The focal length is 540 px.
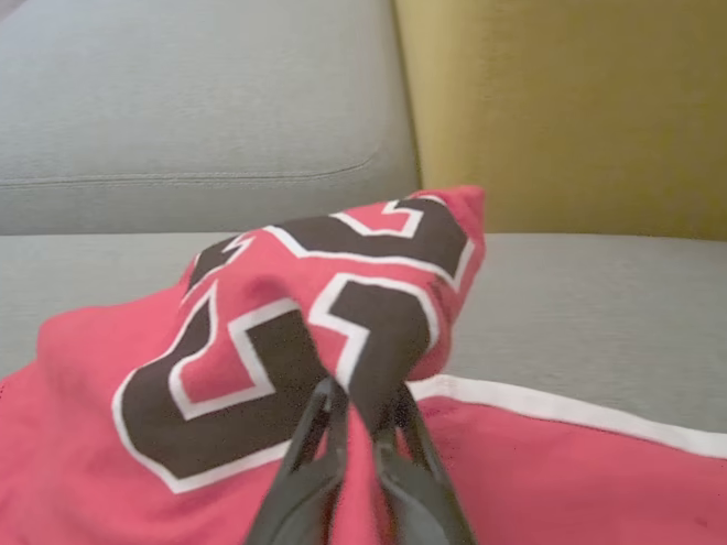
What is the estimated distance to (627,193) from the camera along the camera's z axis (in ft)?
1.51

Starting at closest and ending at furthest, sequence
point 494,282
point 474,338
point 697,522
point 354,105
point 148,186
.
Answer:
point 697,522
point 474,338
point 494,282
point 148,186
point 354,105

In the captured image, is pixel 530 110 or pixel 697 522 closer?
pixel 697 522

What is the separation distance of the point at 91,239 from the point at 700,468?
0.37 m

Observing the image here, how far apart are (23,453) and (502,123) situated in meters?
0.38

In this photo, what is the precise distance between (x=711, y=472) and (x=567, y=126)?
0.29 m

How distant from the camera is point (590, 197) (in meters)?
0.46

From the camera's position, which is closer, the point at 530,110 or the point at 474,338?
the point at 474,338

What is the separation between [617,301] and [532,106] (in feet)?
0.55

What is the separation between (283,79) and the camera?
2.013ft

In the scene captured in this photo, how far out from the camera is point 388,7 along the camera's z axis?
0.88 m

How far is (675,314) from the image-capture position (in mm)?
320

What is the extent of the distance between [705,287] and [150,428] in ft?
1.11

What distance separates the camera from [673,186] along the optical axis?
1.491 ft

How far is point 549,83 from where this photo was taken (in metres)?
0.41

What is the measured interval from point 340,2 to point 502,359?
27.69 inches

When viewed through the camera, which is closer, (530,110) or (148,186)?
(530,110)

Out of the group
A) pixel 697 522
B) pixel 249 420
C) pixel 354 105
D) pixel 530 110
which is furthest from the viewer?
pixel 354 105

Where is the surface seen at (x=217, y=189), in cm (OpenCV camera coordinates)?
(-13.2, -7.4, 50.6)

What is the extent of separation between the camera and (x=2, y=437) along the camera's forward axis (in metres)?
0.22

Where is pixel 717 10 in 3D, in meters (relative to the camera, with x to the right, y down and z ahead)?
(0.227, -0.168, 0.369)

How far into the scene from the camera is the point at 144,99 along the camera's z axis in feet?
1.84

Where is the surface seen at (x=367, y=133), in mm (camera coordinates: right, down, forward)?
(4, -137, 569)
